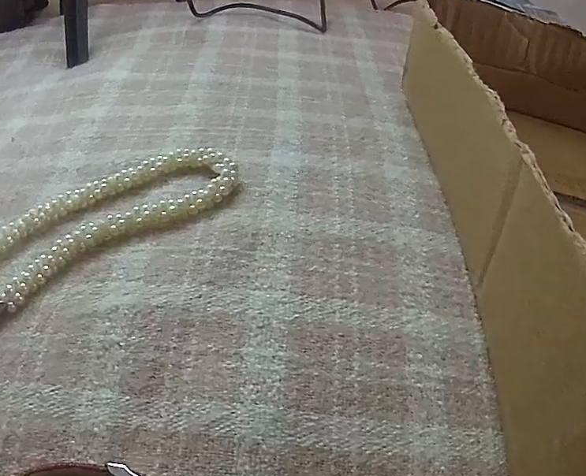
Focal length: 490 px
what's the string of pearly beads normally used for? it's normally worn as jewelry.
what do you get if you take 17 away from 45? 28
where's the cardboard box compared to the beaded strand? the cardboard box is to the right of the beaded strand.
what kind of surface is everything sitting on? a pale plaid cloth
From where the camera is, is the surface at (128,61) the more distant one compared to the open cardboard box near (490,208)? yep
